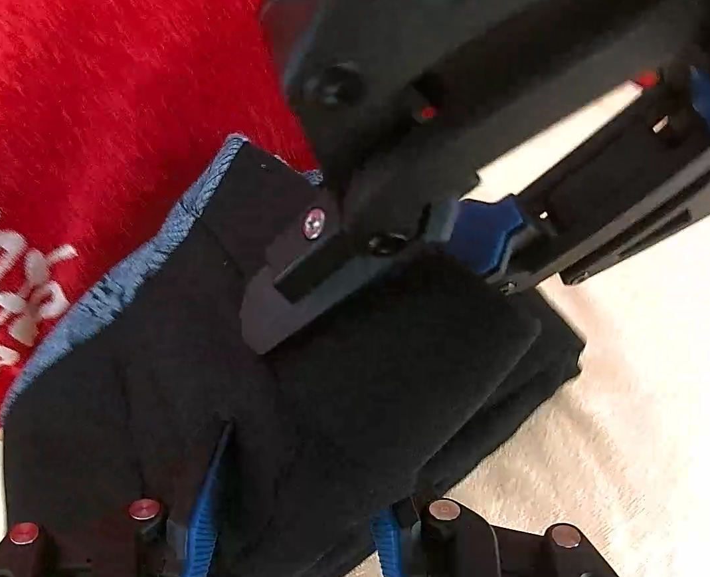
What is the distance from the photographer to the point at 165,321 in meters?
0.17

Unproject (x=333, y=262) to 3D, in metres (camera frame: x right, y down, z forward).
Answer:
(-0.004, -0.005, 0.078)

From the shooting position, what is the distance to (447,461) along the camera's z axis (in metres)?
0.14

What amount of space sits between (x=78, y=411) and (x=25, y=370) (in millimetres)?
68

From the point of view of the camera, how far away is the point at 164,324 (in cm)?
16.6

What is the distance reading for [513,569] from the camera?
63mm

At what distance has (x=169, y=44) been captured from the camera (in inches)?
6.87

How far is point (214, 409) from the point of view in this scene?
13.3cm

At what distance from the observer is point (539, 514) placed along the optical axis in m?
0.14

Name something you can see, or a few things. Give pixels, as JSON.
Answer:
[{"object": "black pants", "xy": [295, 403]}, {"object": "cream cloth", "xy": [659, 403]}]

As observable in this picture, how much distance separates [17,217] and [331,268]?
229 mm

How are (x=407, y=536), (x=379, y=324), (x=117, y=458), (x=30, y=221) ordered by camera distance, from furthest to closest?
1. (x=30, y=221)
2. (x=117, y=458)
3. (x=379, y=324)
4. (x=407, y=536)

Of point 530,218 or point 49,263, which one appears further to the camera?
point 49,263

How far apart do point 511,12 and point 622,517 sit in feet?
0.61

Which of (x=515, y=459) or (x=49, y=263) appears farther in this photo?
(x=49, y=263)

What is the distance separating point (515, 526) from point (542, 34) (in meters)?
0.17

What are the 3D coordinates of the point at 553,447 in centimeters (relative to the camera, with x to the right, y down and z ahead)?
(9.0, 6.7, 15.7)

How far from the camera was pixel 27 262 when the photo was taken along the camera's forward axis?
0.672 ft
